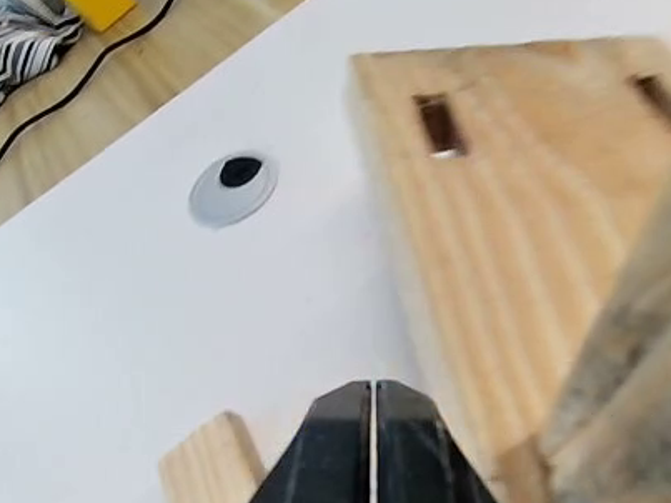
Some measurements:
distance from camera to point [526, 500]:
10 centimetres
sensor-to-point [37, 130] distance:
48 centimetres
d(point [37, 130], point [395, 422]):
51 centimetres
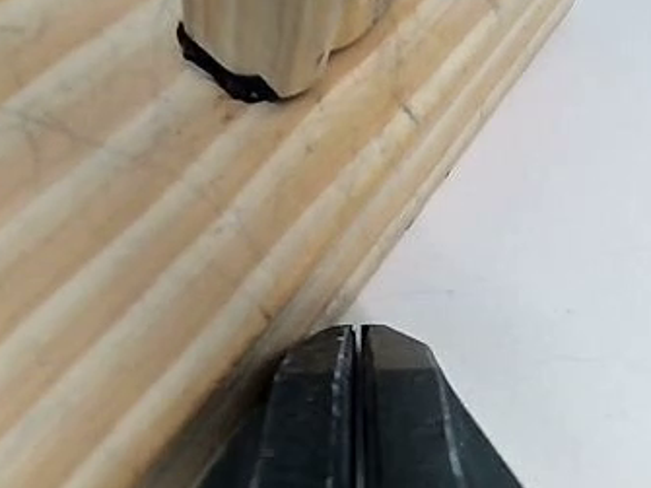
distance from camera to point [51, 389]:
7 centimetres
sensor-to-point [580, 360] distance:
10 centimetres
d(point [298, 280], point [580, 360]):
5 centimetres
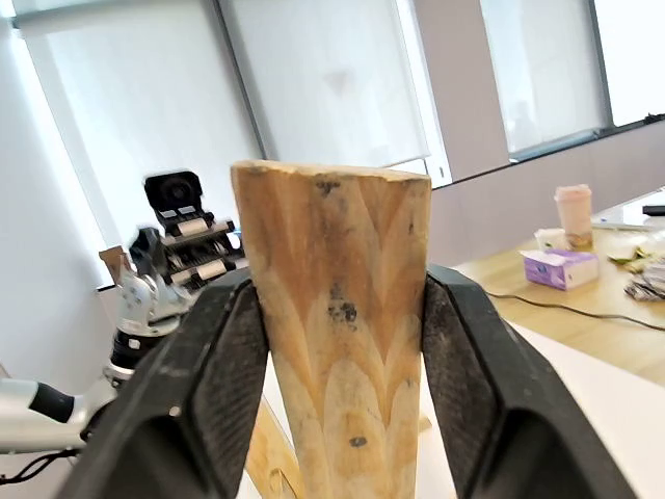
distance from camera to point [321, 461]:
9 centimetres
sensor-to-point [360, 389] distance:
8 centimetres
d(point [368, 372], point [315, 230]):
4 centimetres
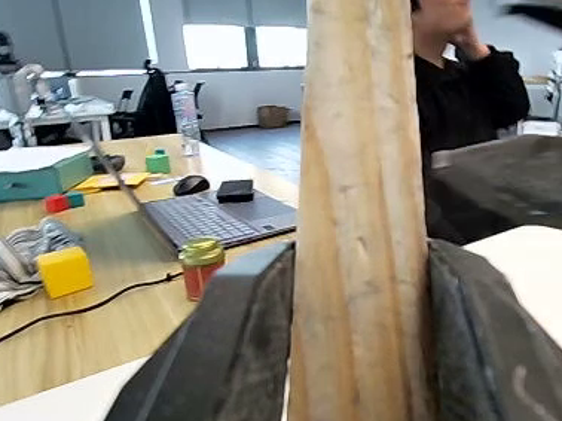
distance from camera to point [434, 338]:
8 centimetres
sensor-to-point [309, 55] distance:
10 centimetres
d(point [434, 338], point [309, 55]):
7 centimetres
